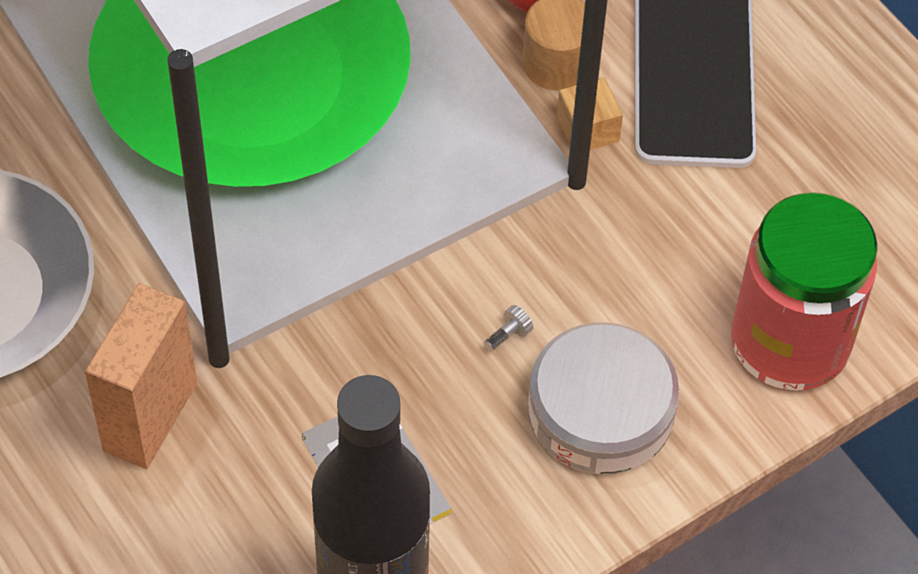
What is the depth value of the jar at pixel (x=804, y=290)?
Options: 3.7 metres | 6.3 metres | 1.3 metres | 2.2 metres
1.3 metres
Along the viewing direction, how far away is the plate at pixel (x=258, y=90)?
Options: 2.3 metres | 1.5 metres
1.5 metres
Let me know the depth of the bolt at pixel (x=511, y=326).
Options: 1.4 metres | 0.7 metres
1.4 metres
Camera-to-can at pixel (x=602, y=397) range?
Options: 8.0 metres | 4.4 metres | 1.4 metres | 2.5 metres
1.4 metres
